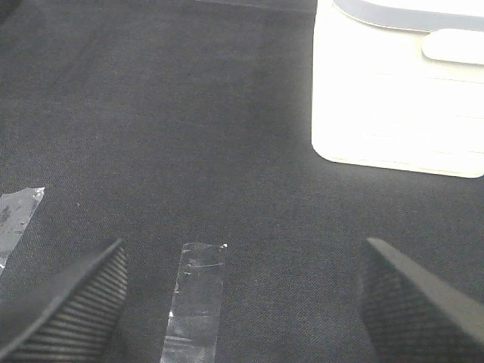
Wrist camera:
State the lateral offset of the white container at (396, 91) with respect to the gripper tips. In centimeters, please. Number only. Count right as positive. 14.9
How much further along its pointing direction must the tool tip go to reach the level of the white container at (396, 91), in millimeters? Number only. 252
